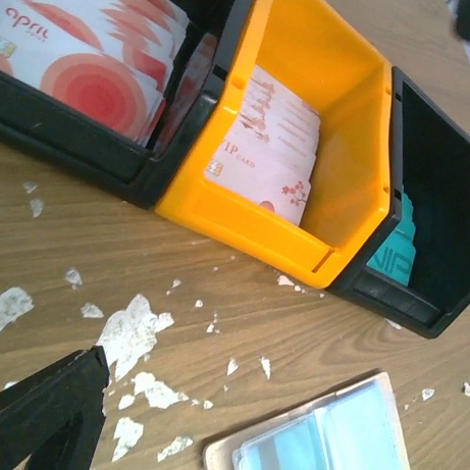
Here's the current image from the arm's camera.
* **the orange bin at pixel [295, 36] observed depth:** 11.4 in
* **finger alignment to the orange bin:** 0.2 in right, 2.9 in up
